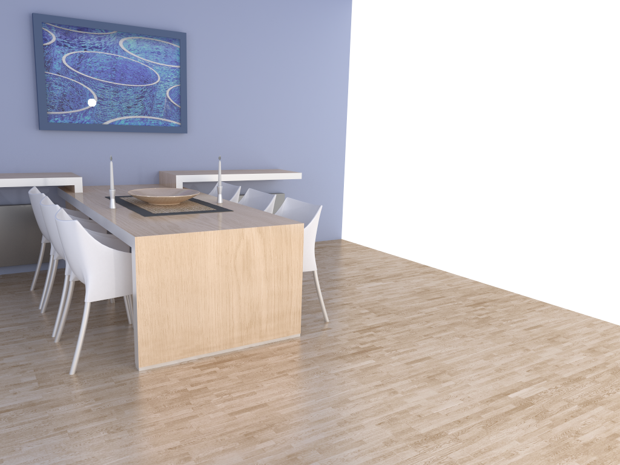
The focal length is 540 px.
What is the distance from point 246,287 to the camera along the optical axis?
3.08 metres

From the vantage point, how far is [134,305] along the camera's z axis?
277 centimetres

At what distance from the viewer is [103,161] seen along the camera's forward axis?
4756 mm

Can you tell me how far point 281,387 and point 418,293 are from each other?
6.41 ft

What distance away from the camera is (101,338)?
127 inches

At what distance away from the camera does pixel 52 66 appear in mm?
4345

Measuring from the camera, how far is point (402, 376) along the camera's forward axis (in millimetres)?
2846

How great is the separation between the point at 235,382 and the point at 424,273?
2.68 m

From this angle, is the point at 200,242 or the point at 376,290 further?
the point at 376,290

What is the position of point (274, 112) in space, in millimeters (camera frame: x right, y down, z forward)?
(-369, -1253, 5600)

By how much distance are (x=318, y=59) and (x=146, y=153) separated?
2126 millimetres

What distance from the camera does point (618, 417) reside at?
8.22 feet

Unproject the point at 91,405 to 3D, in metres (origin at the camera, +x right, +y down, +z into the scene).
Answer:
(-1.00, 0.79, 2.46)

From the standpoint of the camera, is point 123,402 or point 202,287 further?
point 202,287

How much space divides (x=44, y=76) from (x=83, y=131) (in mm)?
524

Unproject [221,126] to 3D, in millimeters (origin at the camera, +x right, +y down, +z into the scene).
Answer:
(-871, -1050, 5307)

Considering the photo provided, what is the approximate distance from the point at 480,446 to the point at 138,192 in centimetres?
280

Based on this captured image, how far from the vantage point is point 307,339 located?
331 centimetres

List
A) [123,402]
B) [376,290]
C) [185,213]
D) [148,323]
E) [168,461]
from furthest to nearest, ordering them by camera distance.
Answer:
[376,290]
[185,213]
[148,323]
[123,402]
[168,461]

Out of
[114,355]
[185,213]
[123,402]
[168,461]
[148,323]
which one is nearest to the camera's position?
[168,461]

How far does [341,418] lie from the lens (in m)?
2.42

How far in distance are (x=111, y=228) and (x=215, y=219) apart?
59 centimetres

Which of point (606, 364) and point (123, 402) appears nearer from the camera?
point (123, 402)
